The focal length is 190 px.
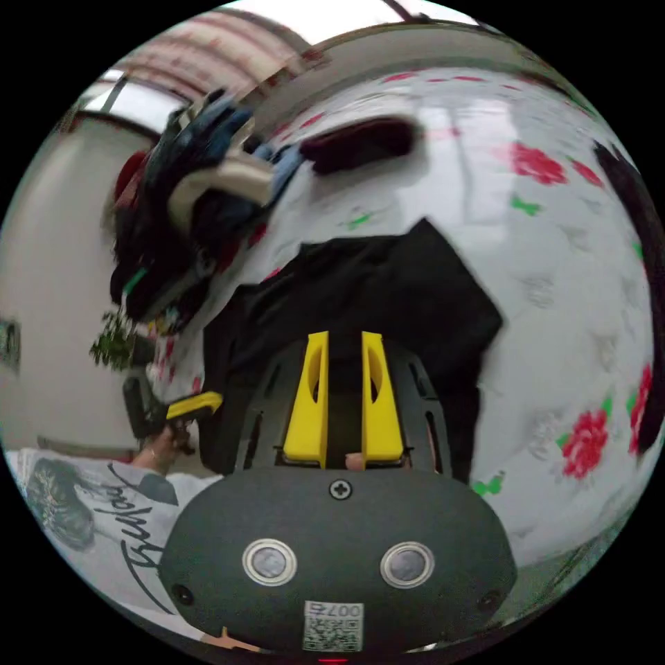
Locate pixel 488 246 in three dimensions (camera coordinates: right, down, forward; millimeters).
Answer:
(181, -107, 166)

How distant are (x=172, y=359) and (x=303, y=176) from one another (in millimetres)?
831

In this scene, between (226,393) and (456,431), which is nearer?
(456,431)

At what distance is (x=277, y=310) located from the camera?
32.0 centimetres

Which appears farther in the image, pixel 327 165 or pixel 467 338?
pixel 327 165

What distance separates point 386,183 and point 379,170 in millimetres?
55

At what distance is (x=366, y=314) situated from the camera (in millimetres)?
226

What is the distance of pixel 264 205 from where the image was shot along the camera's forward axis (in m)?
0.378

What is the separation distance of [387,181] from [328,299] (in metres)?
0.235

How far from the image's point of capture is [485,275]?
6.51 inches

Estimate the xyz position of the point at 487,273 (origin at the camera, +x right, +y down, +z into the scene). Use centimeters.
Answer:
(16.9, -7.1, 16.4)

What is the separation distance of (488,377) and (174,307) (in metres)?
0.792

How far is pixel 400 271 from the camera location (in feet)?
0.679

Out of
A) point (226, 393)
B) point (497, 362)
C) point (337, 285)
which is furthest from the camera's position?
point (226, 393)

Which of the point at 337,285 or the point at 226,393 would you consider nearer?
the point at 337,285

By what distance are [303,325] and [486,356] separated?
23.2cm

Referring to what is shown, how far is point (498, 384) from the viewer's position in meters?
0.143

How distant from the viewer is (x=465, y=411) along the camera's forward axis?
0.151 m

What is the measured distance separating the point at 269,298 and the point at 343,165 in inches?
12.39

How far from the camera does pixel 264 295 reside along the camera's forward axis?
337 mm

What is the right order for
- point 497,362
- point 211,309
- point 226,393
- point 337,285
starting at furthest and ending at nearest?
point 211,309, point 226,393, point 337,285, point 497,362

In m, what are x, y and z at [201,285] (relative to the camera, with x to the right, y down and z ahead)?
(-0.417, -0.176, 0.538)

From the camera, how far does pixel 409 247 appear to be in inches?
8.16
